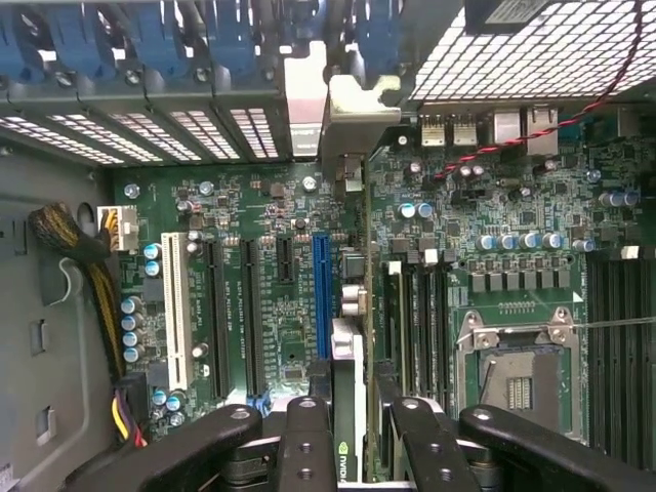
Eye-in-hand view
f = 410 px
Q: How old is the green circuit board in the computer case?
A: Can't tell from the photo.
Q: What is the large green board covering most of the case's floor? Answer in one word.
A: Motherboard
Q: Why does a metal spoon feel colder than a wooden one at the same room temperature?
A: Metal conducts heat away from your hand faster than wood does.
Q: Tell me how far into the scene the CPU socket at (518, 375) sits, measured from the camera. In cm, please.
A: About 24 centimeters.
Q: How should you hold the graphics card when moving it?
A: By its edges, gently and straight.
